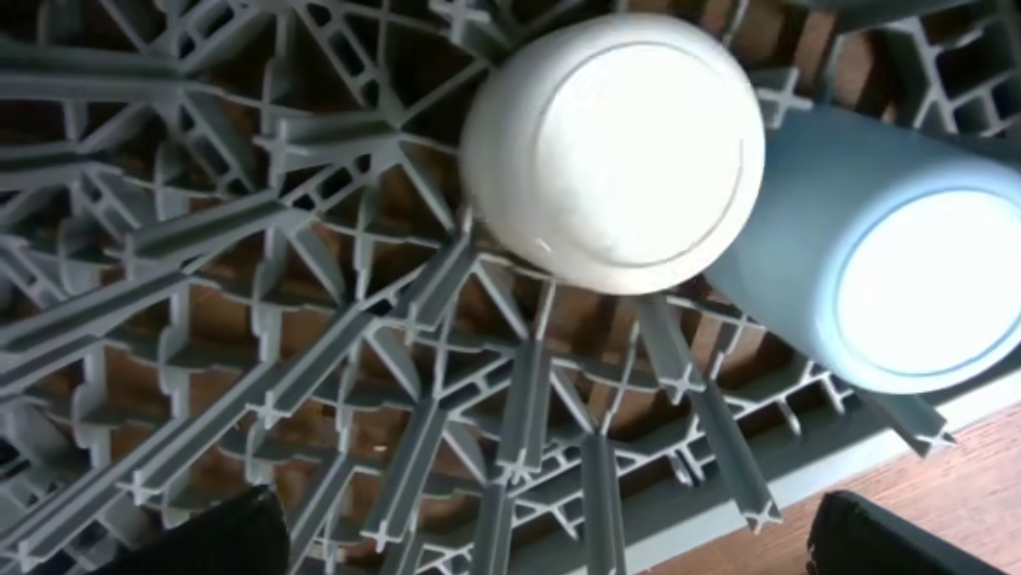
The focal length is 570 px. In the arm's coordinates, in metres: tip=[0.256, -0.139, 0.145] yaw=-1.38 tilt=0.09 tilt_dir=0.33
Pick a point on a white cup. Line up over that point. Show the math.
White cup: at (612, 150)
Spot straight below the gripper: (556, 290)
Offset right in the image ≈ 0.012 m
Offset up in the image ≈ 0.057 m
Image right, in the arm's axes = (cos(yaw), sin(yaw)) = (cos(-1.38), sin(-1.38)) = (0.190, -0.982)
Image up, in the arm's axes = (-sin(yaw), cos(yaw)) = (0.982, 0.190)
Move = offset right * image right + offset up * image up = 0.012 * (0.190, -0.982) + 0.057 * (0.982, 0.190) = (0.058, -0.001) m
Target = tip + move = (0.256, -0.139) + (0.058, -0.001) = (0.314, -0.140) m
Distance to move = sqrt(0.058^2 + (-0.001)^2) = 0.058 m
Already lined up (within 0.02 m)? 0.058 >= 0.02, so no
